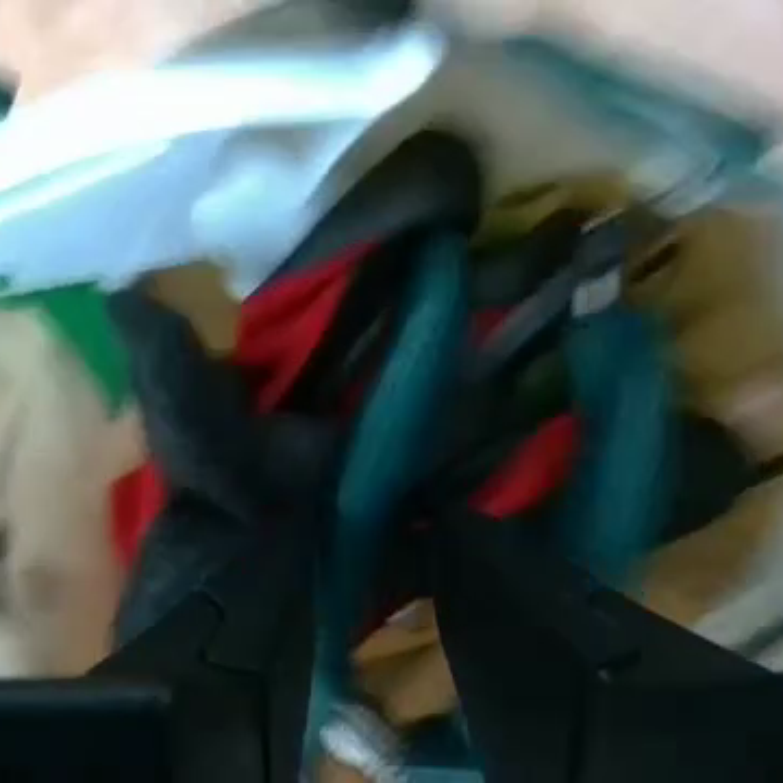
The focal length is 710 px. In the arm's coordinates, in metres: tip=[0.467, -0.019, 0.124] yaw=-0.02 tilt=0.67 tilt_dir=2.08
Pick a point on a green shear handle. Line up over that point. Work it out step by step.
Green shear handle: at (370, 547)
Going straight down, the gripper lands at: (364, 521)
Error right in the picture ~ 0.000 m
Error up in the picture ~ -0.004 m
Picture right, in the arm's axes = (cos(yaw), sin(yaw)) = (cos(-0.02), sin(-0.02)) = (1.000, -0.020)
Picture up, in the arm's axes = (-sin(yaw), cos(yaw)) = (0.020, 1.000)
Move = error right * picture right + error up * picture up = 0.000 * (1.000, -0.020) + (-0.004) * (0.020, 1.000) = (0.000, -0.004) m
New position = tip + move = (0.467, -0.019) + (0.000, -0.004) = (0.467, -0.023) m
Length of the move = sqrt(0.000**2 + (-0.004)**2) = 0.004 m
Lined up to begin with (within 0.02 m)? 0.004 < 0.02, so yes
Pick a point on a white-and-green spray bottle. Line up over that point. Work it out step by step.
White-and-green spray bottle: at (166, 162)
Going straight down, the gripper lands at: (364, 521)
Error right in the picture ~ -0.022 m
Error up in the picture ~ 0.053 m
Picture right, in the arm's axes = (cos(yaw), sin(yaw)) = (cos(-0.02), sin(-0.02)) = (1.000, -0.020)
Picture up, in the arm's axes = (-sin(yaw), cos(yaw)) = (0.020, 1.000)
Move = error right * picture right + error up * picture up = -0.022 * (1.000, -0.020) + 0.053 * (0.020, 1.000) = (-0.021, 0.053) m
New position = tip + move = (0.467, -0.019) + (-0.021, 0.053) = (0.446, 0.034) m
Length of the move = sqrt((-0.021)**2 + 0.053**2) = 0.057 m
Lined up to begin with (within 0.02 m)? 0.057 >= 0.02, so no
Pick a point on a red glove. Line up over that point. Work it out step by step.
Red glove: at (290, 316)
Going straight down, the gripper lands at: (364, 521)
Error right in the picture ~ -0.013 m
Error up in the picture ~ 0.036 m
Picture right, in the arm's axes = (cos(yaw), sin(yaw)) = (cos(-0.02), sin(-0.02)) = (1.000, -0.020)
Picture up, in the arm's axes = (-sin(yaw), cos(yaw)) = (0.020, 1.000)
Move = error right * picture right + error up * picture up = -0.013 * (1.000, -0.020) + 0.036 * (0.020, 1.000) = (-0.012, 0.036) m
New position = tip + move = (0.467, -0.019) + (-0.012, 0.036) = (0.455, 0.017) m
Length of the move = sqrt((-0.012)**2 + 0.036**2) = 0.038 m
Lined up to begin with (within 0.02 m)? 0.038 >= 0.02, so no
